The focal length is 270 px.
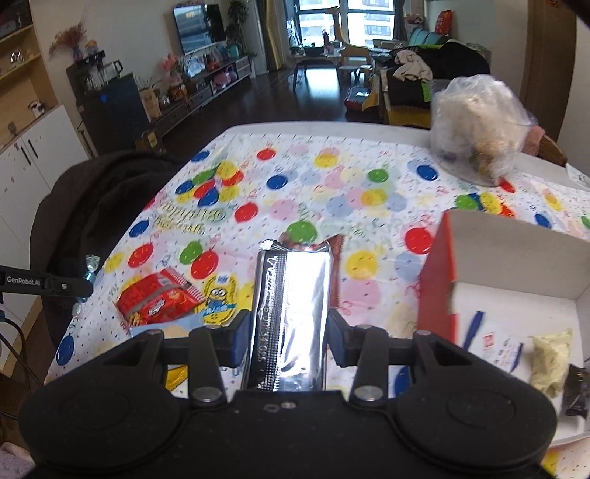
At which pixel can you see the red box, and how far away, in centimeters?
[435, 291], 22.6 centimeters

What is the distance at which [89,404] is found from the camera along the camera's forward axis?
0.139 ft

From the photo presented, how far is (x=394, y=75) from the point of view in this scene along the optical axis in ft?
4.89

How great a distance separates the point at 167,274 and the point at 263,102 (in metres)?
3.08

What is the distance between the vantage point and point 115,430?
1.48 inches

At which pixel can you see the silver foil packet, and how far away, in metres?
(290, 317), 0.135 metres

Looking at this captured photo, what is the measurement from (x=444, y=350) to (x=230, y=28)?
189.70 inches

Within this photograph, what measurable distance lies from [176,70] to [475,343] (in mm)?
3521

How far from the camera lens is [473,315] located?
266mm

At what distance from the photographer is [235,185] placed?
49.1 cm

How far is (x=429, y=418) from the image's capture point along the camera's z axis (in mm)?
44

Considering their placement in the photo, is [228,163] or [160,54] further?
[160,54]

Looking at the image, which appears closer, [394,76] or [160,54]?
[394,76]

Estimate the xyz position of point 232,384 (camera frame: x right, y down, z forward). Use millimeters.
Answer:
(-58, 135, 253)

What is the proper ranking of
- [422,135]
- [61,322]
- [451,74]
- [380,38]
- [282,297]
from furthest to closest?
[380,38], [451,74], [422,135], [61,322], [282,297]

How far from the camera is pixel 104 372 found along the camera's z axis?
0.06 m

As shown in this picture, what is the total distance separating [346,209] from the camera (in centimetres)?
41.1

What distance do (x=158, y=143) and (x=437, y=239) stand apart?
8.132 ft

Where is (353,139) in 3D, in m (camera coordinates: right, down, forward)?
(0.140, -0.247, 0.560)
